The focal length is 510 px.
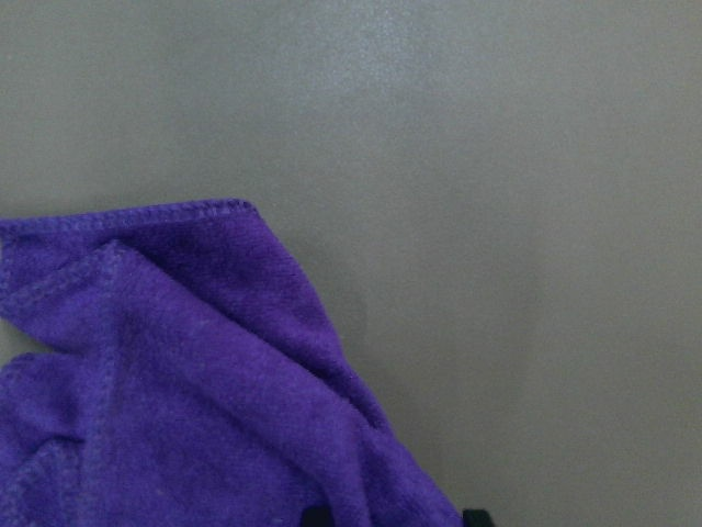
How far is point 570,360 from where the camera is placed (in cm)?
17.2

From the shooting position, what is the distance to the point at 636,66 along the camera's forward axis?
0.176m

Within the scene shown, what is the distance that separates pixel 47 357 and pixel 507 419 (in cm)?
15.0

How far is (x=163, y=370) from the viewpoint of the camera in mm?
155

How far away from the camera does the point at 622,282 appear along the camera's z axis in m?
0.173

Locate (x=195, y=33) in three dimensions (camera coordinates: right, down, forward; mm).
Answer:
(-54, -79, 175)

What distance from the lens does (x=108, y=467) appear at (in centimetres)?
15.3

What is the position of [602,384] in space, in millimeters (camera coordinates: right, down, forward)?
(85, 42, 171)

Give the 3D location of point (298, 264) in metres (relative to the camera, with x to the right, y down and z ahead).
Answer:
(-0.018, 0.001, 0.172)

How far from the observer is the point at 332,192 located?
0.173 m

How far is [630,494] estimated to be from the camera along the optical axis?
17.0 cm

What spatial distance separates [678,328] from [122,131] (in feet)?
0.661

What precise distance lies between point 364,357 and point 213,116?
97 millimetres

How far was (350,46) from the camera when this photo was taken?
175 mm

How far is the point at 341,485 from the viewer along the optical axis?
0.138 metres

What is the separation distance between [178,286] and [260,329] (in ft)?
0.096

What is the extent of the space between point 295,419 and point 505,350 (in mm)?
75
